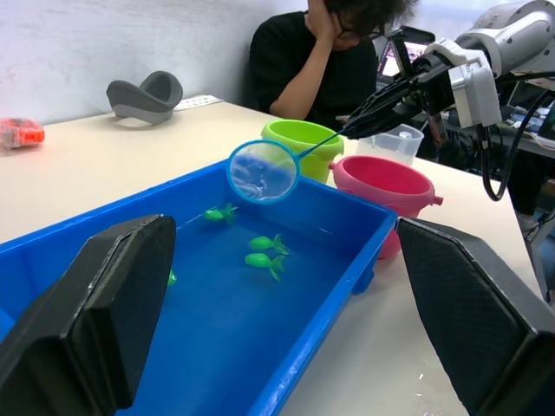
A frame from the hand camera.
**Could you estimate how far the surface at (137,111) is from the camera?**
The surface at (137,111) sits about 696 mm away.

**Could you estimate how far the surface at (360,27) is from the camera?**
The surface at (360,27) sits about 872 mm away.

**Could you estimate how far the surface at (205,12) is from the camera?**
The surface at (205,12) sits about 862 mm away.

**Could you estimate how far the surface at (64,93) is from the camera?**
The surface at (64,93) sits about 660 mm away.

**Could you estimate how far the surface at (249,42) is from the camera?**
The surface at (249,42) sits about 1025 mm away.

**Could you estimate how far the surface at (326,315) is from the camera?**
The surface at (326,315) sits about 211 mm away.

